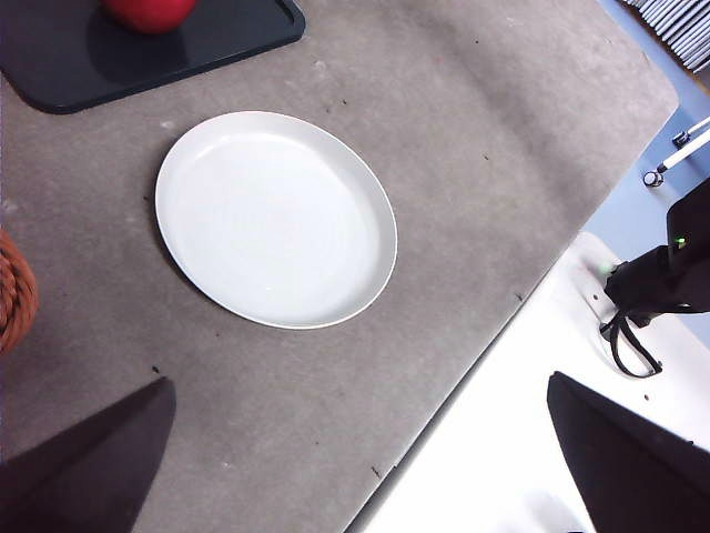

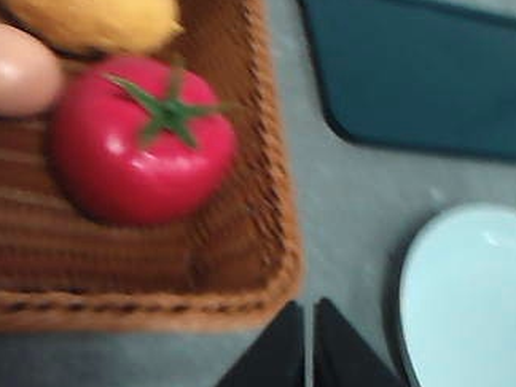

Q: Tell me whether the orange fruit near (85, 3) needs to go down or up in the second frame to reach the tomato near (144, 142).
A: down
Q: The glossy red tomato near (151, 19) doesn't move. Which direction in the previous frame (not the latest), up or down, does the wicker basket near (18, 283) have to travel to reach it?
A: up
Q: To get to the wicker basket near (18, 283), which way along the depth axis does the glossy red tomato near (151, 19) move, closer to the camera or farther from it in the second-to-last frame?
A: closer
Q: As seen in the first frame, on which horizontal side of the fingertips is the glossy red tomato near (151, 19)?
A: left
